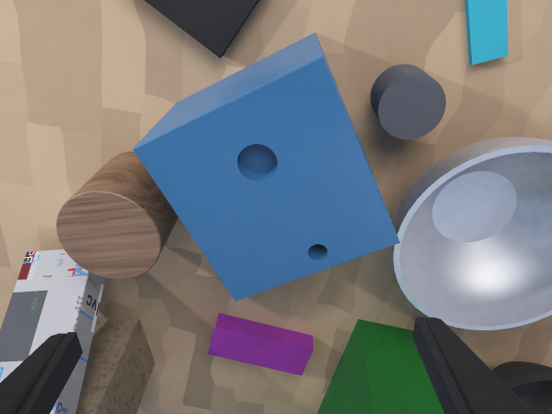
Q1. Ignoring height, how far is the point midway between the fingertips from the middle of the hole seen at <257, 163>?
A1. 1.0 cm

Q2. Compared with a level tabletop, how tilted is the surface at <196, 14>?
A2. 0°

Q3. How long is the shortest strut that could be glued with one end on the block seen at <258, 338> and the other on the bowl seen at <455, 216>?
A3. 9.2 cm

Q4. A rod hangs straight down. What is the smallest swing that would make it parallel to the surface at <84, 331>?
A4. 0°

